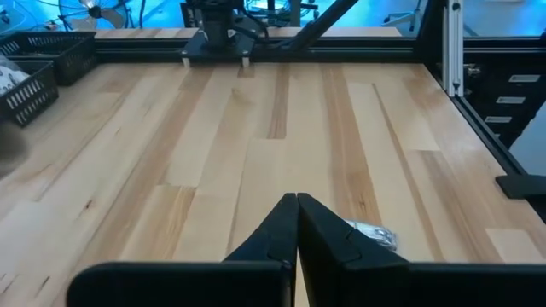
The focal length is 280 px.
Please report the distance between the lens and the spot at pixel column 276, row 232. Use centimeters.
7.2cm
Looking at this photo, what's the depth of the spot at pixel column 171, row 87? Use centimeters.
44.5cm
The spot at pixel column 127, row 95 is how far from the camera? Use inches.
17.0in
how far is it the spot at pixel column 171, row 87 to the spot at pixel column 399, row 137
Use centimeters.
35.0cm
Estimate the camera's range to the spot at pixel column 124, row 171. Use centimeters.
30.7cm
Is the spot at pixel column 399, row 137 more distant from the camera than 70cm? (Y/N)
N
